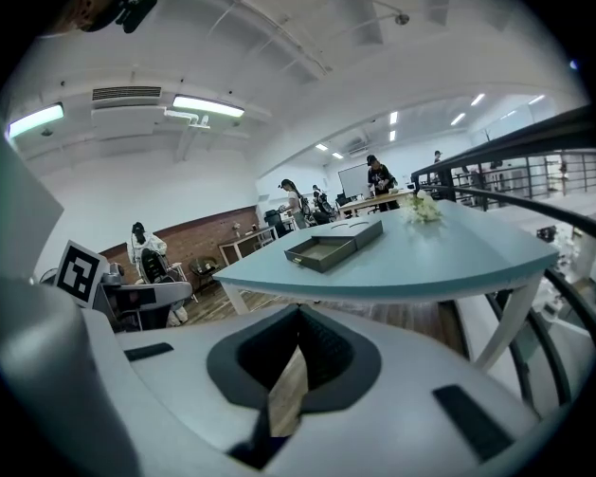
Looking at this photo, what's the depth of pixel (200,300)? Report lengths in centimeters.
207.5 centimeters
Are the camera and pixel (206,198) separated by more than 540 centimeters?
No
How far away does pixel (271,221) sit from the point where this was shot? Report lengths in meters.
3.781 meters
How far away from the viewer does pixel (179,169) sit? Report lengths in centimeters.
232.4 centimeters
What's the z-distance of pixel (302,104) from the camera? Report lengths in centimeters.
232.9 centimeters
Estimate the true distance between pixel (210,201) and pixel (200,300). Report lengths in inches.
80.7 inches
